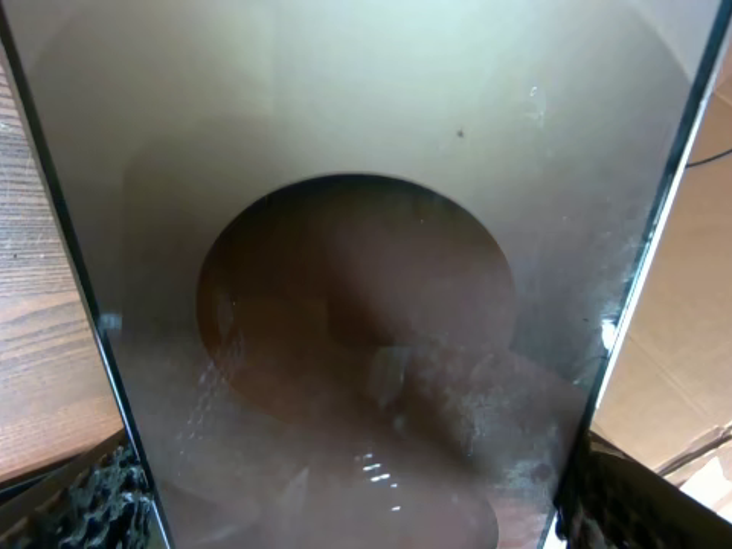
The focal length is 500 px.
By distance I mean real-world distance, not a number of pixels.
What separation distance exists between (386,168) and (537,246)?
26mm

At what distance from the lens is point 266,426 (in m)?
0.089

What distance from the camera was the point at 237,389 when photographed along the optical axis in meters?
0.085

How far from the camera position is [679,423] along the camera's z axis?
91.9cm

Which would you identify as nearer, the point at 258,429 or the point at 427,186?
the point at 427,186

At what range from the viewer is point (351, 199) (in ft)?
0.224

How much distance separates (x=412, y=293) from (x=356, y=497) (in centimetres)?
4.8

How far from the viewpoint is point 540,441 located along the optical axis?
3.59 inches

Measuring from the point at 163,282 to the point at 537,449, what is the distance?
72 millimetres

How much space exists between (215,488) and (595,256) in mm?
80

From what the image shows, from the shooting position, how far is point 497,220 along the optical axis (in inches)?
2.80

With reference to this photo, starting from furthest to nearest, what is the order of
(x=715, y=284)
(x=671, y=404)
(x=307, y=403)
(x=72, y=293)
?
1. (x=671, y=404)
2. (x=715, y=284)
3. (x=72, y=293)
4. (x=307, y=403)

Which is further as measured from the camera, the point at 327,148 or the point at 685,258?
the point at 685,258

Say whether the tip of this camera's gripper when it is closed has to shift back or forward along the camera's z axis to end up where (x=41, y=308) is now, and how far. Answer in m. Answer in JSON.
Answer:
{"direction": "forward", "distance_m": 0.153}

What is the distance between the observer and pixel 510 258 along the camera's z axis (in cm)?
7.5

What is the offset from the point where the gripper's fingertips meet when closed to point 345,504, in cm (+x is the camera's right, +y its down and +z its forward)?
(-0.3, 1.3, 0.5)

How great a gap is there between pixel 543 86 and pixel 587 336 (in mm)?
43

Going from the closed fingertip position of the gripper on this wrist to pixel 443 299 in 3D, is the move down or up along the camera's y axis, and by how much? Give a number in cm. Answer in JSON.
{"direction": "up", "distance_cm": 3.0}

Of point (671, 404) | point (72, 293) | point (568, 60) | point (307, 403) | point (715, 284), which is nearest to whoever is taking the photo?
point (568, 60)

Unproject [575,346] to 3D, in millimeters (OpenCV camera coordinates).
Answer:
(36, 12, 84)

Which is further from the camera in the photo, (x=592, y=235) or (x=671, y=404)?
(x=671, y=404)

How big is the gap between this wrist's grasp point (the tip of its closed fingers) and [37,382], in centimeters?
27.4

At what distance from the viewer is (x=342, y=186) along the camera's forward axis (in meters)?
0.067

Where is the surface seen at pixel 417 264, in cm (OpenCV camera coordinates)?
(0.8, -0.2, 7.5)

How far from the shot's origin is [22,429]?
315mm

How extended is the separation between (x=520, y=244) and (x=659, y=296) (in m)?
0.985

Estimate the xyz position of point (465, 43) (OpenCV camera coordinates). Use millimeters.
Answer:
(12, -29, 61)
